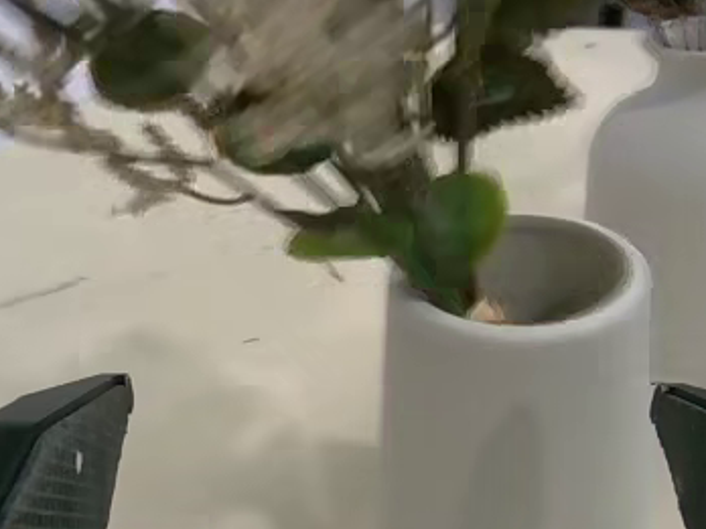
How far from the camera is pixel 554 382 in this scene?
16.6 cm

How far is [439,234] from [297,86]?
0.045 metres

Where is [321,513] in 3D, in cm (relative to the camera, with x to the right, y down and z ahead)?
(-1.1, 8.8, 27.5)

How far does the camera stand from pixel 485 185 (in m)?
0.165

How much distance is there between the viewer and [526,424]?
169 mm

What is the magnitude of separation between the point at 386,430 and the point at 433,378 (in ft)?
0.089

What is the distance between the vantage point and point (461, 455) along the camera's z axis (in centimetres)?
17.6

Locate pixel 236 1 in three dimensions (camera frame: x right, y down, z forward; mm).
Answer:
(-18, -41, 130)

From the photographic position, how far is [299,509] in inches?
10.94

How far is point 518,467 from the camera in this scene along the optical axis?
17.3 centimetres

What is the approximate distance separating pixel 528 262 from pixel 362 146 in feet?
0.241

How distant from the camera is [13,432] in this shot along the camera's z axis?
2.88 inches

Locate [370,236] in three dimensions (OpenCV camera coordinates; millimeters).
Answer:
(3, -6, 167)

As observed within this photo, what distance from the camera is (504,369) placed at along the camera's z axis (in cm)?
16.5

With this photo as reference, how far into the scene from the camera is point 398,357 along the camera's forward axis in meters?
0.183
